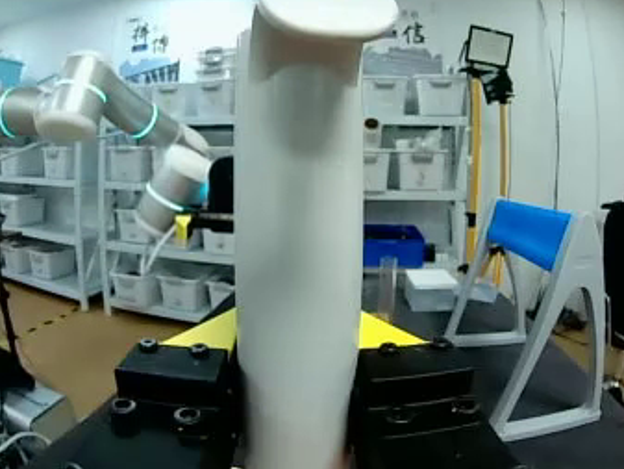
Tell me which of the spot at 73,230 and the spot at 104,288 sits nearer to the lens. the spot at 104,288
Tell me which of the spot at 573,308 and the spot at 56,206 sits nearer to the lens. the spot at 573,308
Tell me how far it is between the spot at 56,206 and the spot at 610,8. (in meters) 5.22 meters
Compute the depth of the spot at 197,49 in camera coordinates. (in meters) 2.68 meters
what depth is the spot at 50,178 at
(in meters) 2.41 meters
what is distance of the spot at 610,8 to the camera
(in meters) 2.17 meters
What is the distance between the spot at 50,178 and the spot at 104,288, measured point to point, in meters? 0.91 meters
